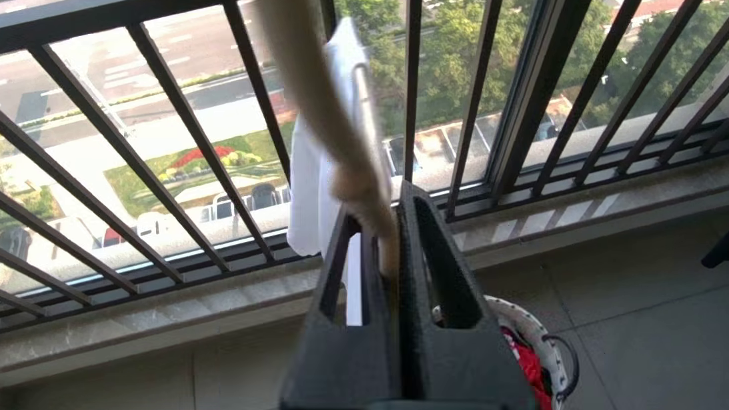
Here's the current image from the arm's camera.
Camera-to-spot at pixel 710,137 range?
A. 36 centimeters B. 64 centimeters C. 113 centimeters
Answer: C
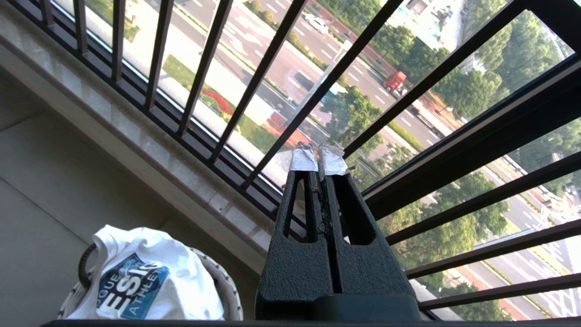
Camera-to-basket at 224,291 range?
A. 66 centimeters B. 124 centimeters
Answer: A
